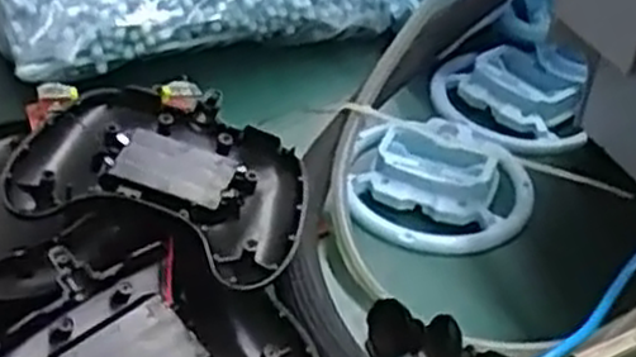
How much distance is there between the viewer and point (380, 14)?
61.5 centimetres

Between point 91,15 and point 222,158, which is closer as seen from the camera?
point 222,158

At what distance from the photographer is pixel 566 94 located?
0.552m

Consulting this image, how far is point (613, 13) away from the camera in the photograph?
0.425 meters

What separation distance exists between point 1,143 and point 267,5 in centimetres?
18.4

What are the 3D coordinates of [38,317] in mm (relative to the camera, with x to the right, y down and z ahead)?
(-109, 54, 364)

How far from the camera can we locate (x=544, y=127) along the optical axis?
549 millimetres

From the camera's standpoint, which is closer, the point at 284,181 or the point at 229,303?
the point at 229,303

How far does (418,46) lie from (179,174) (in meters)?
0.156

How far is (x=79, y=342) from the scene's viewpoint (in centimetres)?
36.4

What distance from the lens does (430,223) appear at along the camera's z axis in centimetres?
47.5

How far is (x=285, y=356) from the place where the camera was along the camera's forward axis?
0.397 meters

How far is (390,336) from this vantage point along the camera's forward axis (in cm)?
40.4

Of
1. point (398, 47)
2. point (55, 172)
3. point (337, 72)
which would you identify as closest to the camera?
point (55, 172)

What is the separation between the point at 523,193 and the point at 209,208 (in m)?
0.185

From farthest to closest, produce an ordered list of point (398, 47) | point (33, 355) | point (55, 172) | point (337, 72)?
point (337, 72)
point (398, 47)
point (55, 172)
point (33, 355)

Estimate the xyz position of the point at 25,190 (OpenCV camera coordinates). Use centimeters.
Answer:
(-12.6, 0.5, 40.2)

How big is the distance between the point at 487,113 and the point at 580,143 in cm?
5.6

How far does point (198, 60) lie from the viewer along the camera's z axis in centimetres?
58.9

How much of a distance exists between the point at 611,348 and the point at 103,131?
0.237 meters

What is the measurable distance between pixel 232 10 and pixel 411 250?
0.188 m

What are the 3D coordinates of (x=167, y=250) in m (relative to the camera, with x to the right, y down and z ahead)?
(-0.064, 0.030, 0.399)

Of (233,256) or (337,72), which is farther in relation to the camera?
(337,72)
